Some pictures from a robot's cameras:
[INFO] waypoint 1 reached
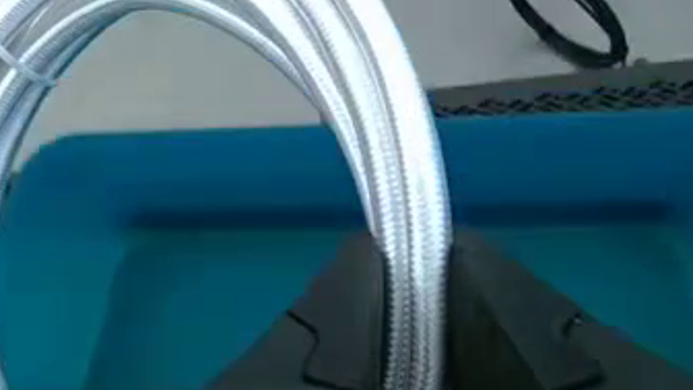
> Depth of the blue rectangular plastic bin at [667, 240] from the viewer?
26.2 cm
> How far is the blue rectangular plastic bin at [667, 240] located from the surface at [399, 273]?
19.7 cm
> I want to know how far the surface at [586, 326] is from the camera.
7.2 cm
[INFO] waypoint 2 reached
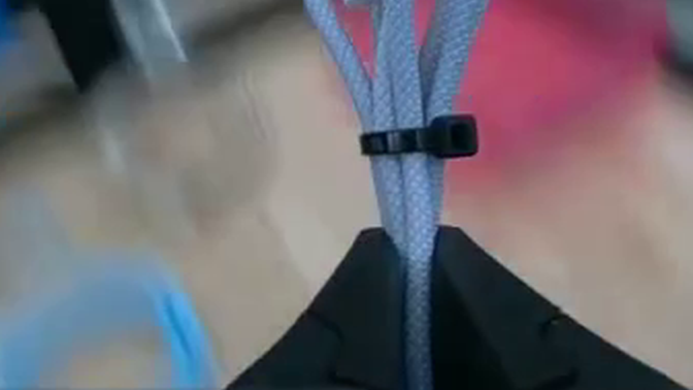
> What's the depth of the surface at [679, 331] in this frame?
37.2 cm
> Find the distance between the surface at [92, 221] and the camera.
53.5 cm
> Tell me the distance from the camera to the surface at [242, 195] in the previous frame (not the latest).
28.4 cm
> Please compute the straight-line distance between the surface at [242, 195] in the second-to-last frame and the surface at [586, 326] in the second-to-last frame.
22.3 cm
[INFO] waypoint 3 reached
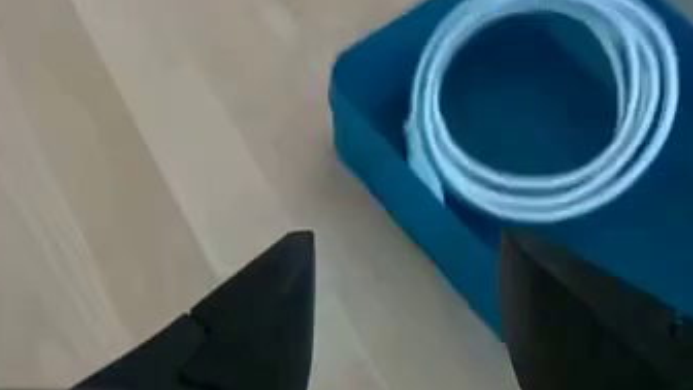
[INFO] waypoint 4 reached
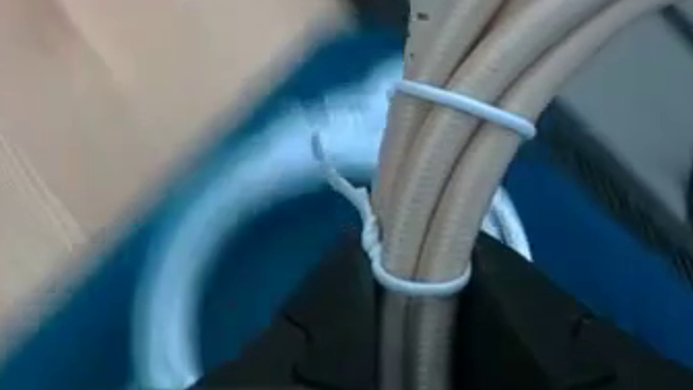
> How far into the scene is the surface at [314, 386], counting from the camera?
6.0 cm
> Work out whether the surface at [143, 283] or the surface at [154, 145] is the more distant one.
the surface at [154, 145]
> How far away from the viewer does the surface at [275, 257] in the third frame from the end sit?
46.8 cm
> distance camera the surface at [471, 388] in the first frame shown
8.3 cm
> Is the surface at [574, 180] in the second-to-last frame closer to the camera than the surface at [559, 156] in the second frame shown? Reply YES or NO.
YES
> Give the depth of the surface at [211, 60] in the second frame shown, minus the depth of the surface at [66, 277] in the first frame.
39.1 cm
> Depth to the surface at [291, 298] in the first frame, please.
28.0 cm
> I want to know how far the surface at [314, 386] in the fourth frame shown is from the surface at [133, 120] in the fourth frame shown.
24.0 cm
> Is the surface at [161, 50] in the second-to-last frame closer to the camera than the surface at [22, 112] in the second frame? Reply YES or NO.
YES
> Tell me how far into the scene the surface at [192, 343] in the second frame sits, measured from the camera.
41.4 cm
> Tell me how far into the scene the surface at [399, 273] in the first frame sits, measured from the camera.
10.3 cm
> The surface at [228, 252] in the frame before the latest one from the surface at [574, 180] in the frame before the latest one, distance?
18.1 cm
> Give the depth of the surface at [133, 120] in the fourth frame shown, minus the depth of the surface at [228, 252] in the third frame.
-6.4 cm
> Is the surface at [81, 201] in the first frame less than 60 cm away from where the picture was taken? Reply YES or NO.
YES
